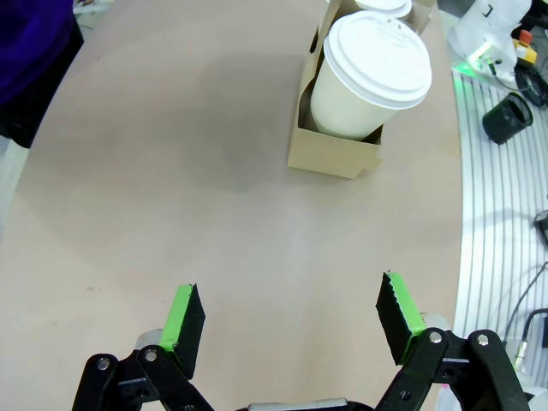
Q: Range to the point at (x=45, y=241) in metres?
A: ~0.323 m.
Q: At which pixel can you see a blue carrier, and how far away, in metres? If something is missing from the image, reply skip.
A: skip
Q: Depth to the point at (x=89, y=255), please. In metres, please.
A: ~0.323 m.
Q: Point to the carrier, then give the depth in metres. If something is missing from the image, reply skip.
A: (x=330, y=153), 0.306 m
